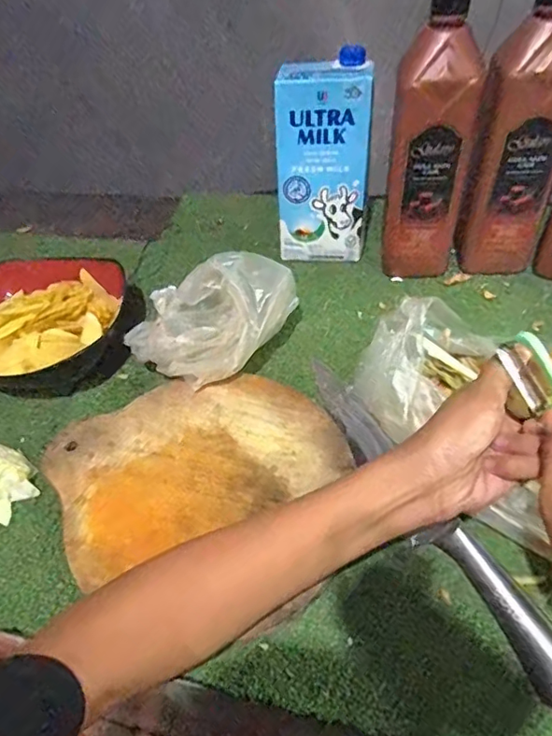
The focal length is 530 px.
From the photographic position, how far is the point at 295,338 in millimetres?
555

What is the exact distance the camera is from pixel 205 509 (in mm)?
415

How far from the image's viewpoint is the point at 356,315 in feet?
1.878

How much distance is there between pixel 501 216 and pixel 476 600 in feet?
1.224

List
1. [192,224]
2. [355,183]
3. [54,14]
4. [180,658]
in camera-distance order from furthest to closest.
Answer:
[54,14], [192,224], [355,183], [180,658]

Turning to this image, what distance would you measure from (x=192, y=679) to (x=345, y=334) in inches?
13.65

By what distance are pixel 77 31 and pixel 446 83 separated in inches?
39.22

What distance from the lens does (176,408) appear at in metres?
0.477

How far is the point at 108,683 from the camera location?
0.292 metres

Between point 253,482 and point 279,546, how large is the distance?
0.105 metres

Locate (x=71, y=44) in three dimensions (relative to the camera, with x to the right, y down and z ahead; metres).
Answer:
(-0.436, -0.685, 1.129)

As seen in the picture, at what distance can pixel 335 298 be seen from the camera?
59.4cm

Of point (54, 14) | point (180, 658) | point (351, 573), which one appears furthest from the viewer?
point (54, 14)

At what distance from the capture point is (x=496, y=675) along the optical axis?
34.4 centimetres

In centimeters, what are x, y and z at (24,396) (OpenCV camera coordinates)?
(-26.6, 3.1, 54.1)

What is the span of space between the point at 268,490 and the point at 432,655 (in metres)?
0.162

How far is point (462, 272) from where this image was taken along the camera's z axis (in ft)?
1.979

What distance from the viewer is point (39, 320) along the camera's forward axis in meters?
0.538

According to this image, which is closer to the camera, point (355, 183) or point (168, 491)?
point (168, 491)

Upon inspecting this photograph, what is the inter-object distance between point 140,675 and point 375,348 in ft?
0.971

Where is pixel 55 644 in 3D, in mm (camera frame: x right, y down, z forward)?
(-127, 160, 291)

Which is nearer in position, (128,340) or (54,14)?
(128,340)
